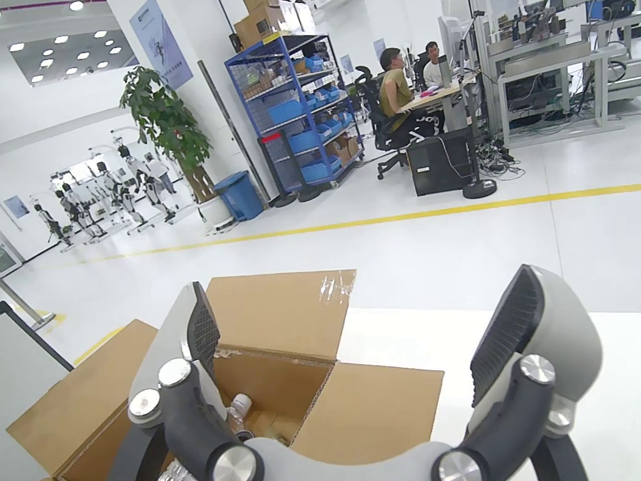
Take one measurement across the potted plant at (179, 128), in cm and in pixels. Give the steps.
Physical size ≈ 53.1 cm
Opposite edges: (156, 146), (194, 118)
Size in pixels = √((194 − 156)² + (146 − 118)²) = 47 px
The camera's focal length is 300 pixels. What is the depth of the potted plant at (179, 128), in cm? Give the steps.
Distance from the camera = focal length × physical size / size in pixels = 300 × 53.1 / 47 = 338.9 cm
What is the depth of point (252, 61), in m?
3.401
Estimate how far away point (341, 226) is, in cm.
264.6
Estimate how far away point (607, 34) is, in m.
2.507
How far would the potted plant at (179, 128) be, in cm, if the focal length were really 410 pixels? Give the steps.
Distance from the camera = focal length × physical size / size in pixels = 410 × 53.1 / 47 = 463.2 cm
